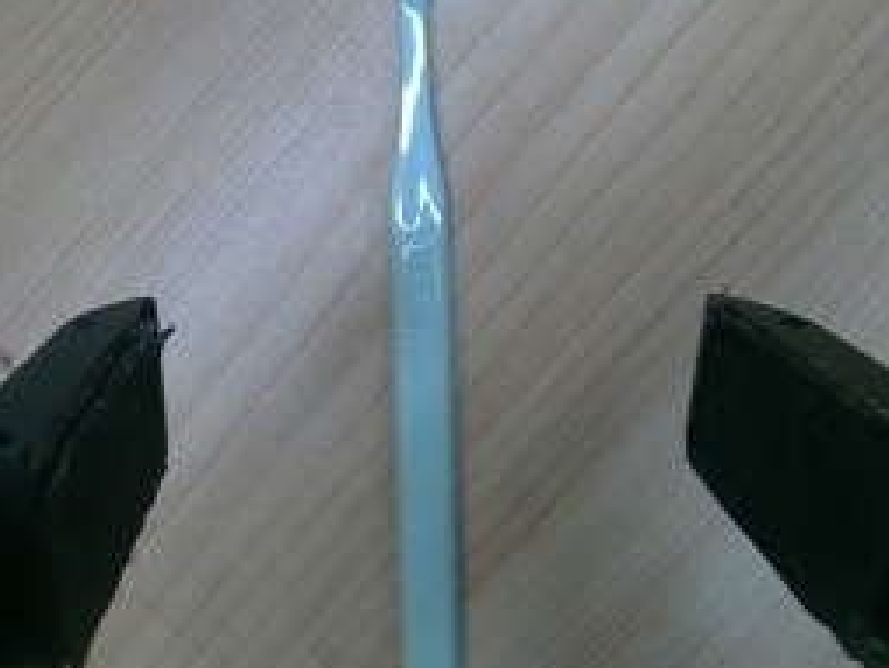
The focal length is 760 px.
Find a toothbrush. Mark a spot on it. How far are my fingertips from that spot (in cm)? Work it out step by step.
Where the fingertips would meet: at (415, 344), depth: about 11.2 cm
Toothbrush: at (421, 316), depth: about 15.6 cm
Forward = object depth - fingertip depth = 15.6 - 11.2 = 4.4 cm
Right of the fingertips: about 0.5 cm
Down from the fingertips: about -0.3 cm
Straight-line distance = sqrt(forward^2 + right^2 + down^2) = sqrt(4.4^2 + 0.5^2 + (-0.3)^2) = 4.4 cm
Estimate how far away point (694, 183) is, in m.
0.151
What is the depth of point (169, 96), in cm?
16.4
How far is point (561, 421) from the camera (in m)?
0.160
